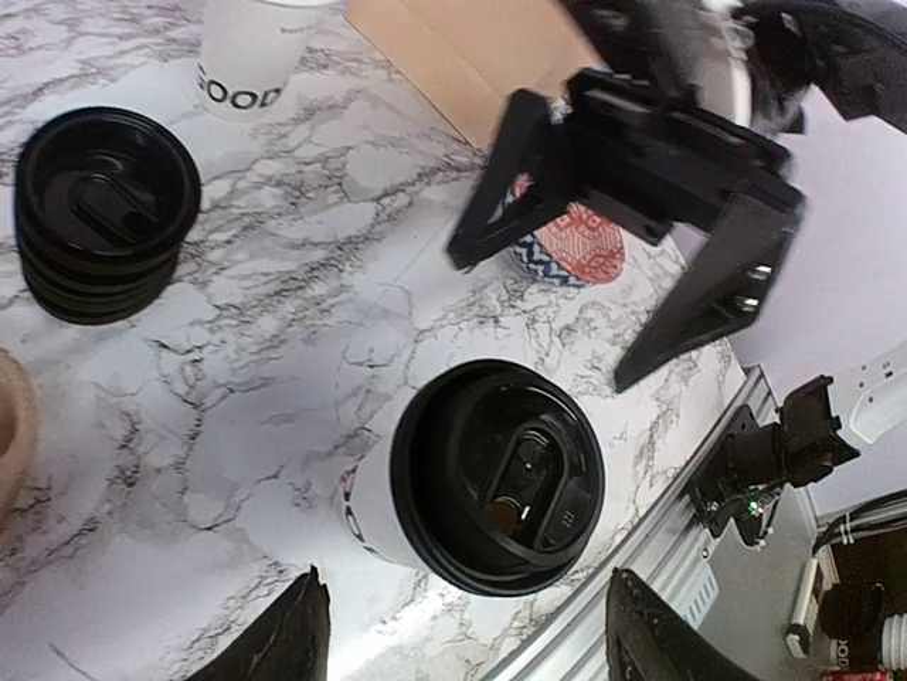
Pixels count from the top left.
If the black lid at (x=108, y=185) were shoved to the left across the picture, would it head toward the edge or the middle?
the edge
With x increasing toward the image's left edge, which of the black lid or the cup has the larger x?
the black lid
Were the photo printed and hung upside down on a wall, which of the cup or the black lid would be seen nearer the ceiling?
the cup
